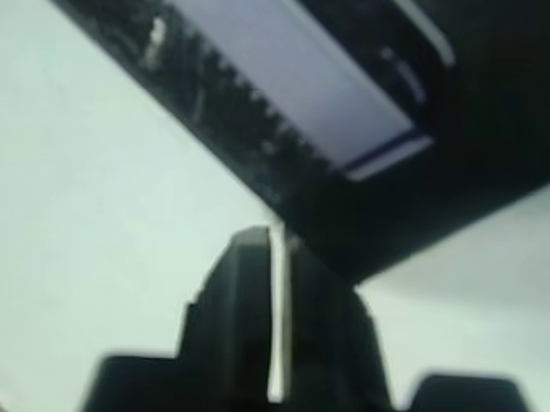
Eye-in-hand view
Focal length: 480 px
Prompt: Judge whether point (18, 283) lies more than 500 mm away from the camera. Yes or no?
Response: No

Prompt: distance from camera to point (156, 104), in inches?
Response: 4.5 in

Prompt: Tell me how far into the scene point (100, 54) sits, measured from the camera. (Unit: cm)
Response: 11.3 cm

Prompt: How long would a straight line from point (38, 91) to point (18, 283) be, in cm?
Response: 13.4 cm

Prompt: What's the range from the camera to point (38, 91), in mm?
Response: 132 mm

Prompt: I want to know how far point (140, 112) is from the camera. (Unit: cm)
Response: 11.8 cm

